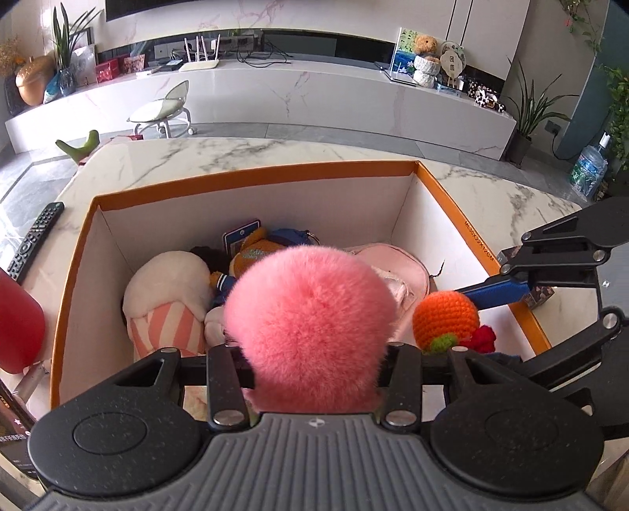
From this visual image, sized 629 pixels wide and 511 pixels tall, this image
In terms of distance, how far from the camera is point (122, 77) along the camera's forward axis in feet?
3.737

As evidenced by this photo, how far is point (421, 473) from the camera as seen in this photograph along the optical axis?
39mm

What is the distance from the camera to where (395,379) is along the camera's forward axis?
8.1 centimetres

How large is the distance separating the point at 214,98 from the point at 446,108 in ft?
3.916

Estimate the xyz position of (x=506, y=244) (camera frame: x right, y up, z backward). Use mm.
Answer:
(287, 28, -376)

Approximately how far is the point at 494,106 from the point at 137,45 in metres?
2.116

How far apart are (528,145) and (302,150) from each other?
1.740 meters

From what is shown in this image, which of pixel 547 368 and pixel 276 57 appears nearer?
pixel 547 368

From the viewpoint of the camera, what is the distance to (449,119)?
4.376ft

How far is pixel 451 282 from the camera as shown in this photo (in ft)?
0.775

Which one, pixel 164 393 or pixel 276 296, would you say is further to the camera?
pixel 276 296

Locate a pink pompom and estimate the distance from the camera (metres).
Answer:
(311, 315), 0.100 metres

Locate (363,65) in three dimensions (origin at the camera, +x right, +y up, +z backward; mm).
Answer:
(263, 1093, -1347)

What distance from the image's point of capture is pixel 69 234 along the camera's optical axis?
11.71 inches

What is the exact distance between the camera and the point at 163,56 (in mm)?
1182

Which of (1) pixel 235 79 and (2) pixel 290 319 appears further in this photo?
(1) pixel 235 79

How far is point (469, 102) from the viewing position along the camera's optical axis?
126.5 centimetres

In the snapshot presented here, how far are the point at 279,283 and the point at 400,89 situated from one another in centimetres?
147.6
